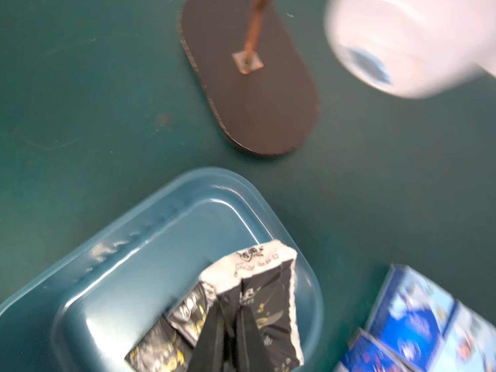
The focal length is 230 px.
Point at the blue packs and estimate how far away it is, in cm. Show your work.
Position in the image: (411, 331)
Edges: (394, 351), (427, 277)
Apparent span = sqrt((427 - 394)**2 + (351 - 277)**2) = 81 px
Real span ~ 7.8 cm
Distance = focal length * real span / apparent span = 230 * 7.8 / 81 = 22.1 cm
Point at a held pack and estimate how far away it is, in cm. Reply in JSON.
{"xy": [255, 271], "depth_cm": 9.6}
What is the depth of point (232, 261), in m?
0.102
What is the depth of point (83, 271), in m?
0.223
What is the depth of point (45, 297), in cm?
20.0
